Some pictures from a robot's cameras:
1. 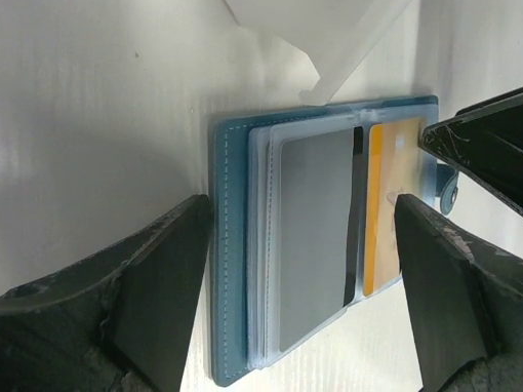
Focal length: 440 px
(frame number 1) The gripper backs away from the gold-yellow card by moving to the left.
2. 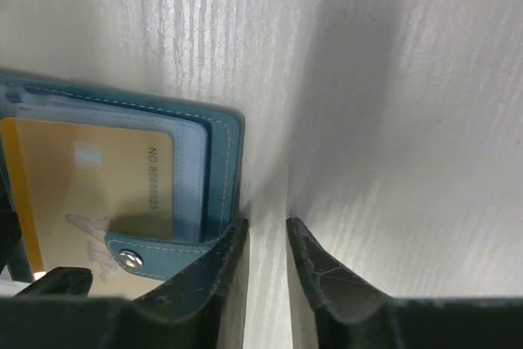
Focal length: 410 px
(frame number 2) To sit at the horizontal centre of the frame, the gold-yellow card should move right.
